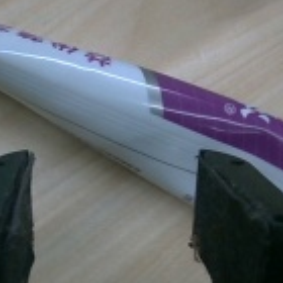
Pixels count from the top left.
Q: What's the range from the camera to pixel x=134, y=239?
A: ~0.145 metres.
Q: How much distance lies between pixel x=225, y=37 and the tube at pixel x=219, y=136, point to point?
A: ~0.075 metres.
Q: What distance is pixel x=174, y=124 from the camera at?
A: ~0.125 metres.
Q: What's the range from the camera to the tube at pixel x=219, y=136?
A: ~0.115 metres.
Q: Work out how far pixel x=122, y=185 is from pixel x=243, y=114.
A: ~0.051 metres.
